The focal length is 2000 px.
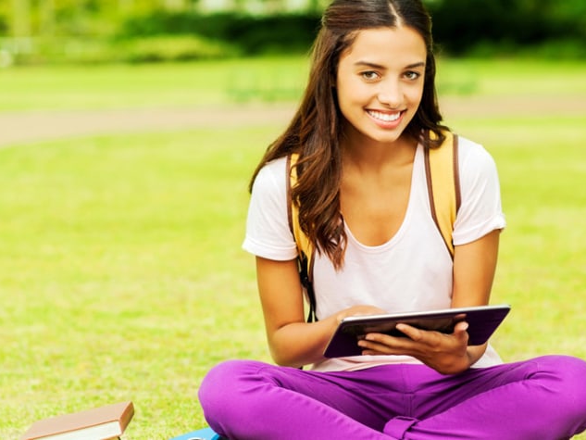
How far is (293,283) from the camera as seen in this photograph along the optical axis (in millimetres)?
5934

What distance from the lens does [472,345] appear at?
18.5ft

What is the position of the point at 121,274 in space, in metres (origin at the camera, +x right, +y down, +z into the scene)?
(-1.06, 0.34, 12.31)

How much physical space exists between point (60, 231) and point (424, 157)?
9326mm

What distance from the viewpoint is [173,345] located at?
9.39m

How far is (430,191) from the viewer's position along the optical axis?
5.90m

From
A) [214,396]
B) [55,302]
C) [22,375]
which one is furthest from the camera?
[55,302]

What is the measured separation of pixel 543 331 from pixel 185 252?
4244 mm

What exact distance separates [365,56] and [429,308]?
2.52 feet

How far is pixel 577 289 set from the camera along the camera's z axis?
37.4 feet

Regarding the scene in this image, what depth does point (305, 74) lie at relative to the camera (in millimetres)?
6493

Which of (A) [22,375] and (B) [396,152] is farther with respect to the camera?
(A) [22,375]

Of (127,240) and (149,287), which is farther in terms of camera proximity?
(127,240)

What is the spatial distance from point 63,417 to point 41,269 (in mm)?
6768

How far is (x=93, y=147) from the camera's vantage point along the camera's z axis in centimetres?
2541

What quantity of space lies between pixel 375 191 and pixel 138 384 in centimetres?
252

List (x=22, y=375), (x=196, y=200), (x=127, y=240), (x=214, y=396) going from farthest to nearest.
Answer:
(x=196, y=200)
(x=127, y=240)
(x=22, y=375)
(x=214, y=396)

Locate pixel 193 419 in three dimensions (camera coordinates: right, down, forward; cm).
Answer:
(-37, 73, 736)

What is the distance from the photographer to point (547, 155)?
23343 millimetres

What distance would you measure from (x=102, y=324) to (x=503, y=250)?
416 centimetres

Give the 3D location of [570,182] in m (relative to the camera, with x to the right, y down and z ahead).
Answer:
(2.69, -0.37, 19.37)

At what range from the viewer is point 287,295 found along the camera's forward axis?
591 centimetres
